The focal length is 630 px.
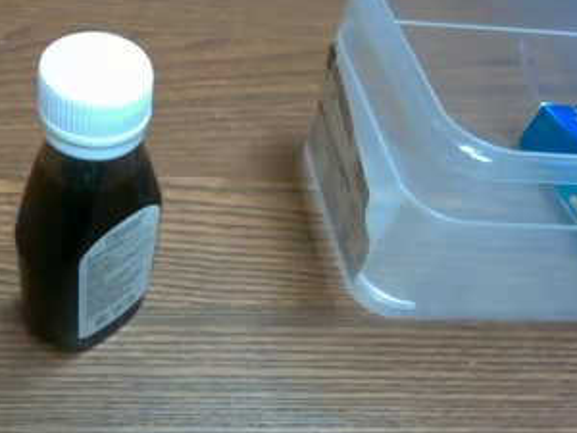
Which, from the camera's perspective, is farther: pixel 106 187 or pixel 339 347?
pixel 339 347

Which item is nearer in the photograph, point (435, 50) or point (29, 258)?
point (29, 258)

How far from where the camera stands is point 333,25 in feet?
1.381

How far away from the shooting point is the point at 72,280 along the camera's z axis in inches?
7.23

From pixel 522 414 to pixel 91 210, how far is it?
0.607 feet

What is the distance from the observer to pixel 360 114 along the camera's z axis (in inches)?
9.36

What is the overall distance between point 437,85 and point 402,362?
0.146 m

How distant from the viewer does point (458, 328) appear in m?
0.277

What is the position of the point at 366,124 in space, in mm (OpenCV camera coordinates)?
(26, -33, 235)

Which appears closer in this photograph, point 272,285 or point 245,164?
point 272,285

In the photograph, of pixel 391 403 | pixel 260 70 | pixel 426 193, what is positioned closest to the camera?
pixel 426 193

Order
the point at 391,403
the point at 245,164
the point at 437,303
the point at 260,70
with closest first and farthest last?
the point at 391,403 < the point at 437,303 < the point at 245,164 < the point at 260,70

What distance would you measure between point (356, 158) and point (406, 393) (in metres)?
0.092

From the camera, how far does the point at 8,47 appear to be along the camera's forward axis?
32.6 centimetres

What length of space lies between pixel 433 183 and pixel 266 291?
0.298ft

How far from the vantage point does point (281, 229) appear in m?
0.288

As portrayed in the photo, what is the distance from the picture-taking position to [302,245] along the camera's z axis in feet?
0.934

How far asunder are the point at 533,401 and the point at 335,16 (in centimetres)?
27.2

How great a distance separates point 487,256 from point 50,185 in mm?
155

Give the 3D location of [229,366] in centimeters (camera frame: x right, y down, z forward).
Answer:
(-2.2, 5.7, 23.3)

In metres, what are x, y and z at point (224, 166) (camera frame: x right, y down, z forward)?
(-0.032, -0.024, 0.306)

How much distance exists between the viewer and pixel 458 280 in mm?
250

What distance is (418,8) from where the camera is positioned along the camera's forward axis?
0.293 meters
